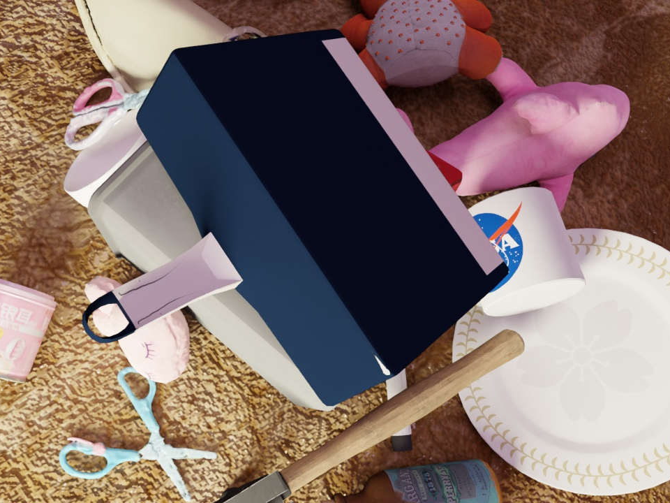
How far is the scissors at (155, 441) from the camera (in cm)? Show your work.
Edge pixels: (117, 380), (217, 455)
Real span across the line of sight ≈ 11.2 cm
Apparent span = √((217 - 117)² + (455 - 380)²) = 125 px
Focal length ≈ 640 px
Depth = focal length × real span / apparent span = 640 × 11.2 / 125 = 57.3 cm
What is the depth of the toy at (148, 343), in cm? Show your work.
Edge pixels: (84, 292), (189, 341)
Real span across the line of sight ≈ 10.1 cm
Apparent span = √((189 - 84)² + (341 - 292)²) = 116 px
Depth = focal length × real span / apparent span = 640 × 10.1 / 116 = 55.7 cm
